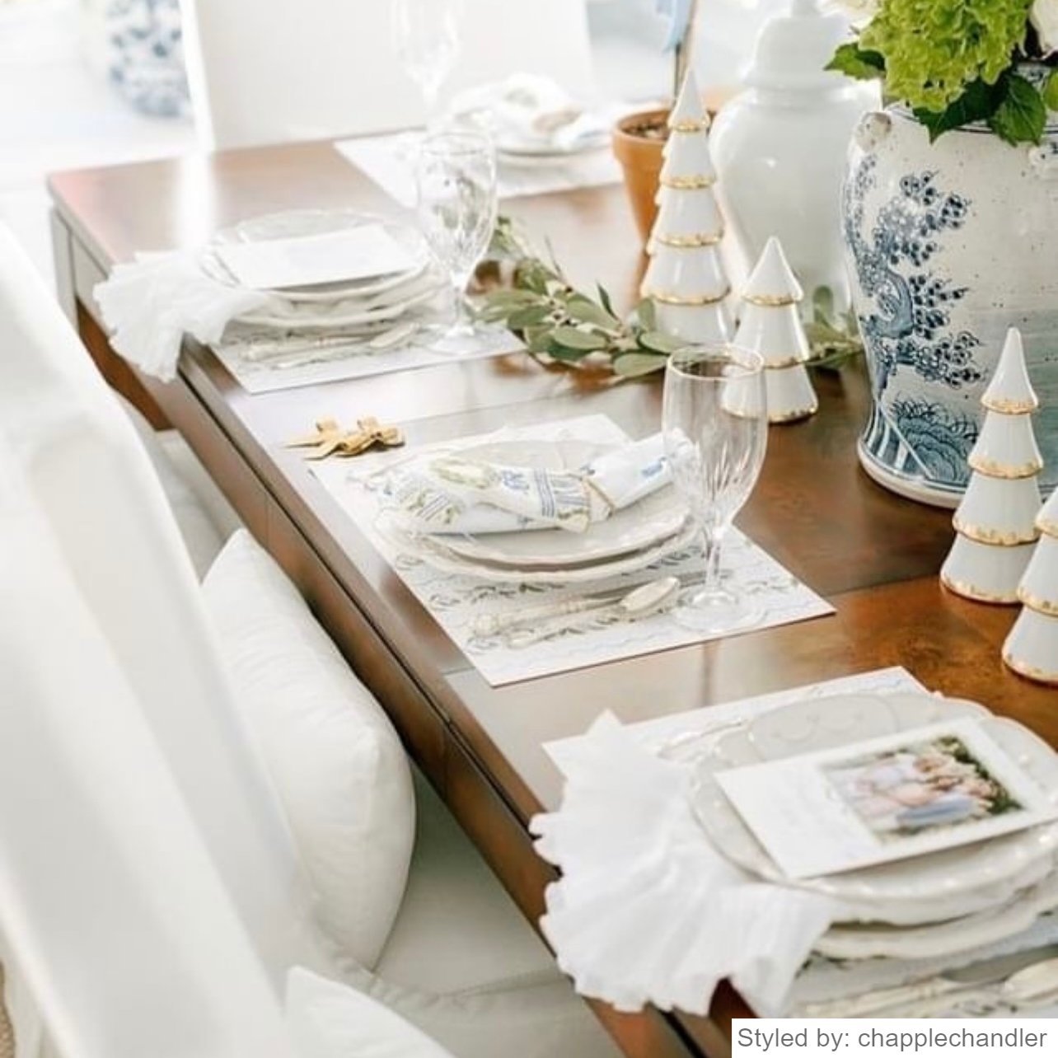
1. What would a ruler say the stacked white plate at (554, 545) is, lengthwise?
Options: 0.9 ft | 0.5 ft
0.9 ft
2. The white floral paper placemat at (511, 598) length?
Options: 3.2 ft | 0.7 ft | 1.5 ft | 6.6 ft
1.5 ft
